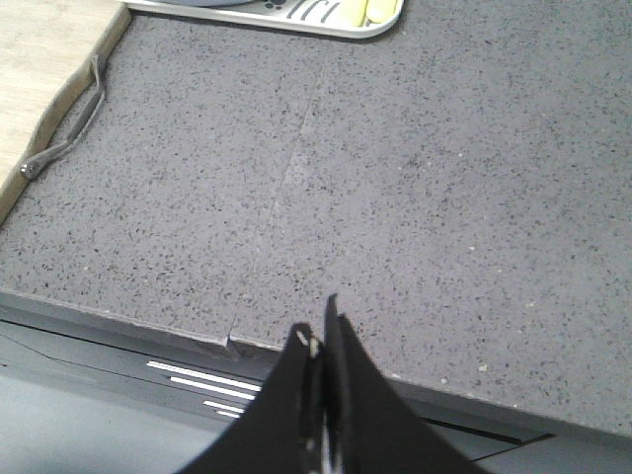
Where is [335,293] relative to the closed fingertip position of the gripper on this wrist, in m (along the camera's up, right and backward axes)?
(-0.008, 0.010, -0.168)

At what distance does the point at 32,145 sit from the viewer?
34.2cm

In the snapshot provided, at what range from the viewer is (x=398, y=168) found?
329 millimetres

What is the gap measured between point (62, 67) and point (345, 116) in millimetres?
219

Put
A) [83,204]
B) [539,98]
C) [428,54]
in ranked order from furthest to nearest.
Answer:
[428,54] → [539,98] → [83,204]

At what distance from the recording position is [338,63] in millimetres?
380

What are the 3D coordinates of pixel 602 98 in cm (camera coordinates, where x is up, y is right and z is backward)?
(9.1, 20.7, -35.0)

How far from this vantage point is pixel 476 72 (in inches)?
14.53

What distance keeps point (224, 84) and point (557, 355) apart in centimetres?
29.0

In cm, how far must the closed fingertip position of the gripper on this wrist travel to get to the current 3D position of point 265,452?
5.2

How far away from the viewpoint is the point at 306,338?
0.104 m

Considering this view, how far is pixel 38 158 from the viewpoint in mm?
337

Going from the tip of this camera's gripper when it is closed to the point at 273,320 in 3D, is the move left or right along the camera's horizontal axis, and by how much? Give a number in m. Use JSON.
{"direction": "left", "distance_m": 0.026}

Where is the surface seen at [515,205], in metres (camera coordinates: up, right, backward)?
(0.012, 0.129, -0.310)

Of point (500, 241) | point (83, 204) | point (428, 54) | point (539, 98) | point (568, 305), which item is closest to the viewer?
point (568, 305)

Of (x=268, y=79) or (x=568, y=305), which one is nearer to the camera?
(x=568, y=305)

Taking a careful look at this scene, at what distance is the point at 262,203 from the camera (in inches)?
12.63

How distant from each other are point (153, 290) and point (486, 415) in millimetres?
203

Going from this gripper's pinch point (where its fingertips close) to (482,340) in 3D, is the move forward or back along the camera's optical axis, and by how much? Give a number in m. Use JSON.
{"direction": "forward", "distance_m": 0.153}

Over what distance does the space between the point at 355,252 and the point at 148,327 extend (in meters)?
0.130

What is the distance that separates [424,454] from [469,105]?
12.90 inches

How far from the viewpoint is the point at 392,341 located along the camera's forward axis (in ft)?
0.893

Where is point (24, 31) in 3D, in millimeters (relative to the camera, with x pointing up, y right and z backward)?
(158, -234, -398)

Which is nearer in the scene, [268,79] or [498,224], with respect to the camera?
[498,224]

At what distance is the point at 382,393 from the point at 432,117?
0.298m

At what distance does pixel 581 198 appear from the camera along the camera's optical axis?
0.310m

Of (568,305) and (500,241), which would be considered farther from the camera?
(500,241)
